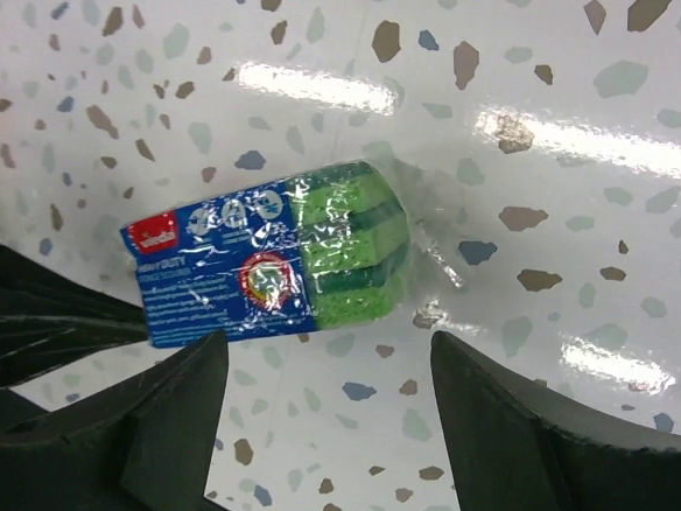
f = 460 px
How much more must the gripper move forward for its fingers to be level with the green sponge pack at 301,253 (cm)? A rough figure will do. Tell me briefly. Approximately 4 cm.
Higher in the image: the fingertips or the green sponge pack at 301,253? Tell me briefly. The green sponge pack at 301,253 is higher in the image.
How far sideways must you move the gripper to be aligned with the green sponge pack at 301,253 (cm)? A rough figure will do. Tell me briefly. Should be 1 cm to the left.
